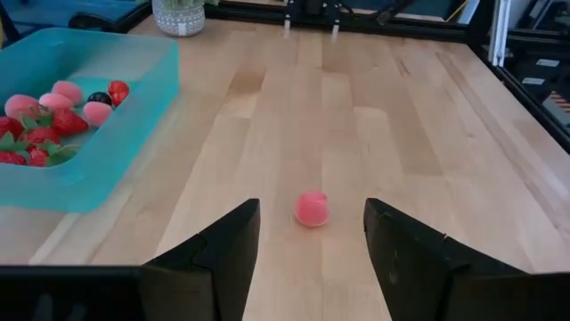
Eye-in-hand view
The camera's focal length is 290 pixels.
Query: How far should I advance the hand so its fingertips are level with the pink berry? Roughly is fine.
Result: about 0.13 m
